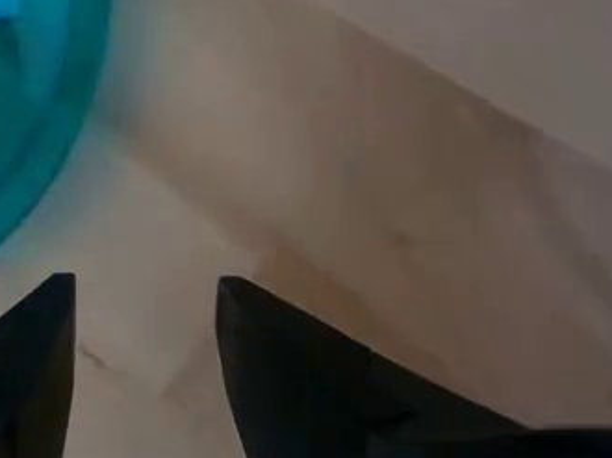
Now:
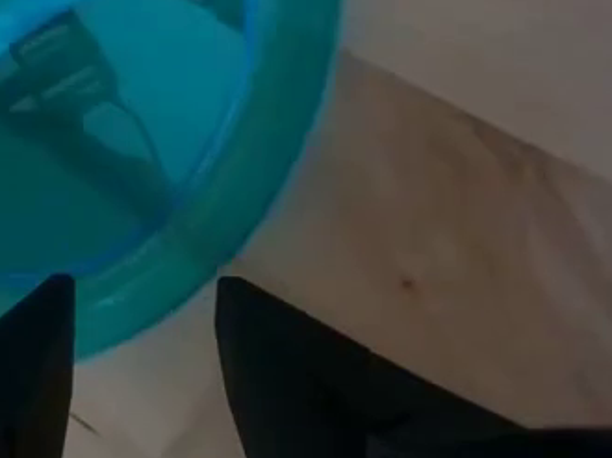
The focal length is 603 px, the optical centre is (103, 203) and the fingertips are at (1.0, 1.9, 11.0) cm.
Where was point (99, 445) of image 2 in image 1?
[104, 378]
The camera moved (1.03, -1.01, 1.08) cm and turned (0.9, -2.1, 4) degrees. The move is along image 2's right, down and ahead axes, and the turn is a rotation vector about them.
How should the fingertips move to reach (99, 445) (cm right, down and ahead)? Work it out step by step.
Match in image 1: (104, 378)
Lens distortion: small
Without the rotation = (104, 378) rotated by (-0.9, 2.1, -4) degrees = (139, 387)
Disparity in y = 387 − 445 = -58 px
Pixels from centre = 387 − 203 = 184 px
Depth = (focal length × move down − pixels from centre × move ahead) ÷ disparity = (603 × (-1.01) − 184 × 1.08) ÷ (-58) = (-609.03 − 198.72) ÷ (-58) = -807.75 ÷ (-58) = 13.9 cm
Right of the camera = (x − centre x) × depth ÷ focal length = (99 − 103) × 13.9 ÷ 603 = -0.1 cm
Down from the camera = (y − centre y) × depth ÷ focal length = (445 − 203) × 13.9 ÷ 603 = 5.6 cm
Offset = (right, down, depth) − fingertips = (-0.1, 5.6, 13.9) − (1.0, 1.9, 11.0) = (-1.1, 3.7, 2.9) cm
Would the fingertips close on that exact spot? no
